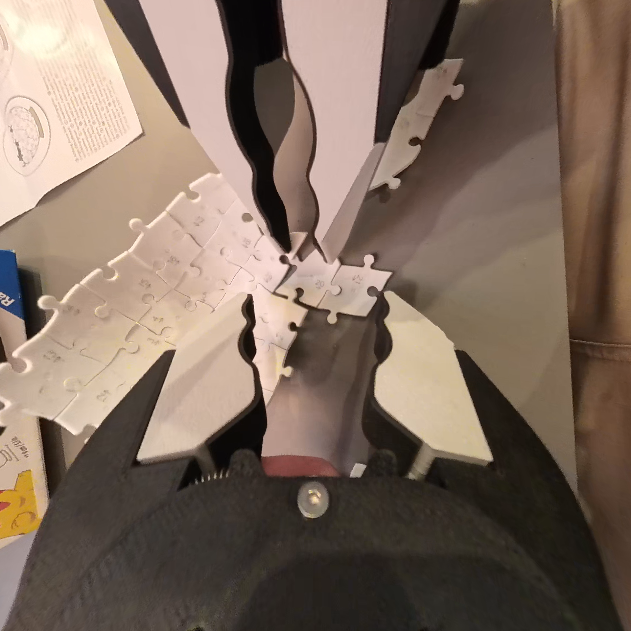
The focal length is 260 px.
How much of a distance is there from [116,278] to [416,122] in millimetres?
164

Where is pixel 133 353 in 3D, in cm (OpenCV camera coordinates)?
(-9.1, 1.9, 13.3)

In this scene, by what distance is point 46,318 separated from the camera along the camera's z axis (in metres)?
0.191

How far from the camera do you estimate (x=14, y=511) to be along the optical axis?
172mm

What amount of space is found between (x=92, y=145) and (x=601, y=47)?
28.9 centimetres

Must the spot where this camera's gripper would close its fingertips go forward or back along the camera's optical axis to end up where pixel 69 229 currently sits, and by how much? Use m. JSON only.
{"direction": "forward", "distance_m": 0.044}

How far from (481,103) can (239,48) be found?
11.8 centimetres

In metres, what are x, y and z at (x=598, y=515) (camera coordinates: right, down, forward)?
(0.140, 0.099, 0.131)

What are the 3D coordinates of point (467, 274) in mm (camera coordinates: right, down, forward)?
(77, -20, 134)

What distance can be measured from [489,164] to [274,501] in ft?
0.534

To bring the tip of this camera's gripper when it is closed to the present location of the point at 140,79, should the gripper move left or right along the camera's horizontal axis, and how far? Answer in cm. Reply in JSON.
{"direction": "left", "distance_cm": 11.1}

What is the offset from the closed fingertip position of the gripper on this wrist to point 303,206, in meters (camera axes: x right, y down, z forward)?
(-0.007, -0.051, 0.007)

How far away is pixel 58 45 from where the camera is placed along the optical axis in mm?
177

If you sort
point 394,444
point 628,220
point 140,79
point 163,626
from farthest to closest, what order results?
point 140,79, point 628,220, point 394,444, point 163,626

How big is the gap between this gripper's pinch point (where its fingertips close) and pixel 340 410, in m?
0.067

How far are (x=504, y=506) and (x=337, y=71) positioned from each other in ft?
0.345

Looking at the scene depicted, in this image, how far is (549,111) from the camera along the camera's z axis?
0.122m

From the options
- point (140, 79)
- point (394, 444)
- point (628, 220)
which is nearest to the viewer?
point (394, 444)

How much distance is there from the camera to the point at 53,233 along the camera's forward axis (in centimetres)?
19.0

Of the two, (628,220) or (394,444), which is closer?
(394,444)

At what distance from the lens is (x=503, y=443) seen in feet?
0.203

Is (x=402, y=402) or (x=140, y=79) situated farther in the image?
(x=140, y=79)

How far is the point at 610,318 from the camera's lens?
12.8cm

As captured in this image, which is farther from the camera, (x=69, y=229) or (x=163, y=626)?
(x=69, y=229)

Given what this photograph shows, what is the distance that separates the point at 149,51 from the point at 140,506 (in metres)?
0.121

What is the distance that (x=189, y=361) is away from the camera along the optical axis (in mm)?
85

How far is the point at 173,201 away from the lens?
4.85 inches
